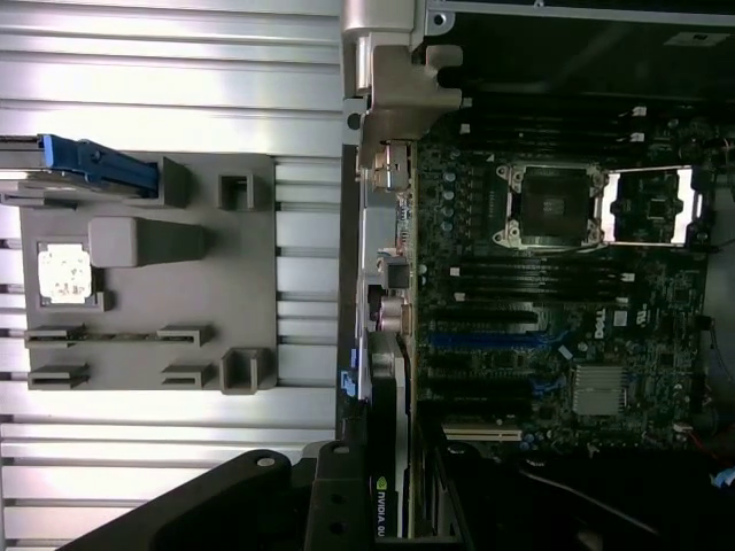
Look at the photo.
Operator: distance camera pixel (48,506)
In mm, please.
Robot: 419 millimeters
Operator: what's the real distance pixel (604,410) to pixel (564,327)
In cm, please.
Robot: 8.3 centimeters
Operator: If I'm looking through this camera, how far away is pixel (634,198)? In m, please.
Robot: 0.387 meters
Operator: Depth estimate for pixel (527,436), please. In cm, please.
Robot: 39.6 centimeters
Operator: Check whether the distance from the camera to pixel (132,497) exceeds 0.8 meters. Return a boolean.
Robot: false
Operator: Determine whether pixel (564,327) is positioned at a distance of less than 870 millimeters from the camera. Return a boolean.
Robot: true
